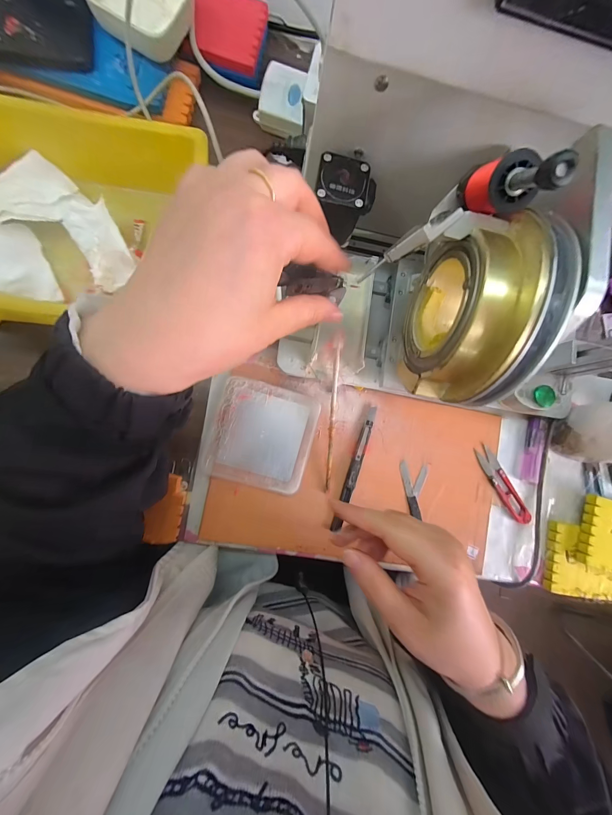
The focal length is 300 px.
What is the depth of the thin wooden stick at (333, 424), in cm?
32.1
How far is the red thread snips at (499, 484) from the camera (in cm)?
35.4
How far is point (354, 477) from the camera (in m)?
0.329
